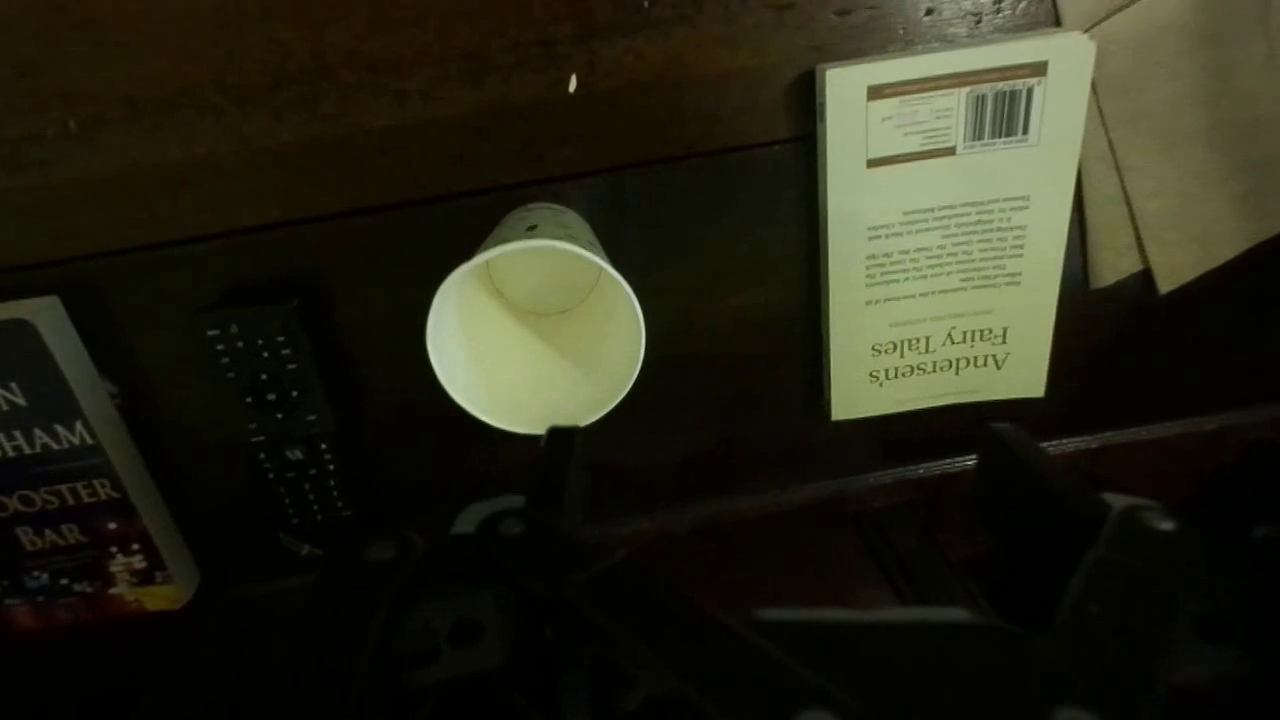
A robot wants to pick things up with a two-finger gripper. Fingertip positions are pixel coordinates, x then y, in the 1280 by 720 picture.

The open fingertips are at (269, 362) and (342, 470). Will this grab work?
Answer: No

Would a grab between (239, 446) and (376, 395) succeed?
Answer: Yes

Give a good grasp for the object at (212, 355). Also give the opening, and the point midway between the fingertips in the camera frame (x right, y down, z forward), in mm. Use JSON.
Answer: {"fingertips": [[226, 422], [387, 420]], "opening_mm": 90, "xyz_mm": [-197, 33, 427]}

